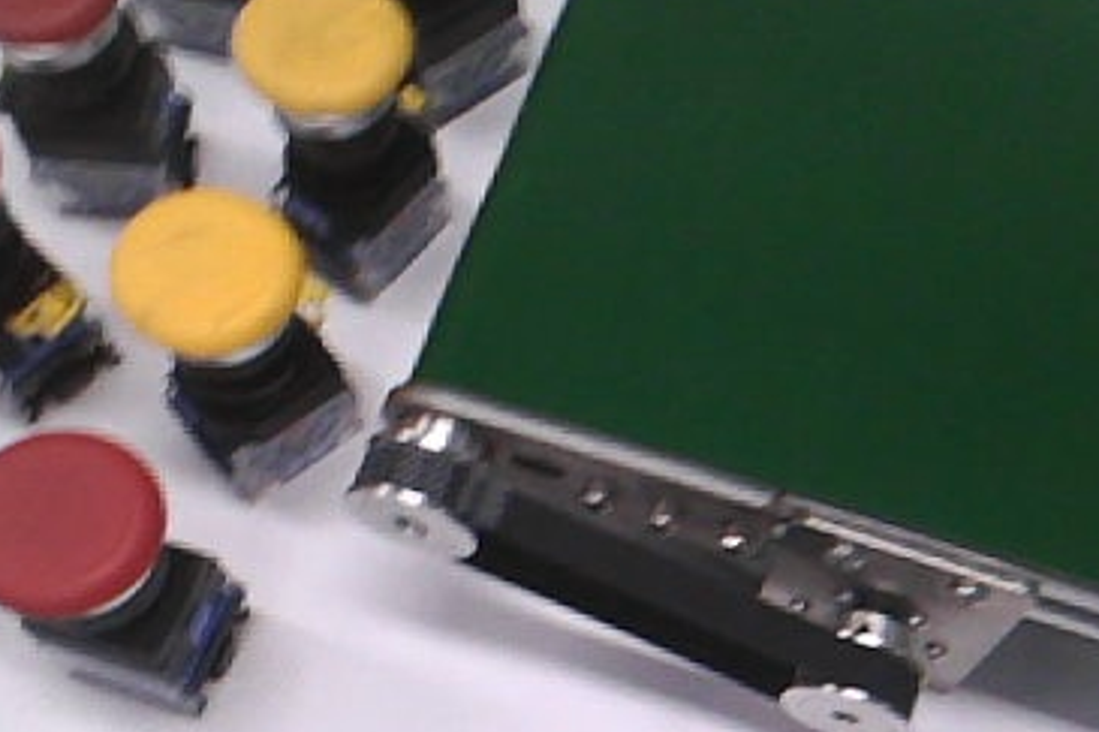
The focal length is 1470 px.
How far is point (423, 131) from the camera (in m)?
0.351
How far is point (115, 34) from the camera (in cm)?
33.0
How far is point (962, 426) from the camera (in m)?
0.290
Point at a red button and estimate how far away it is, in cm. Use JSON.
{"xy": [64, 516], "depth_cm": 27.4}
